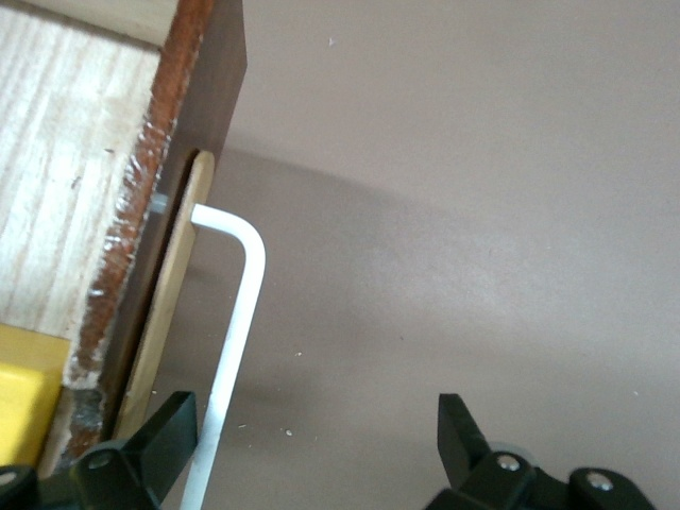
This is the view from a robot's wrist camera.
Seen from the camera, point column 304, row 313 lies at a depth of 29.6 cm.
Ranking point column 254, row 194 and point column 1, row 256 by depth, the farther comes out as point column 254, row 194.
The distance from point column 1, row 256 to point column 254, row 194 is 15.9 cm.
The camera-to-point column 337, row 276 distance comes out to 30.1 cm.
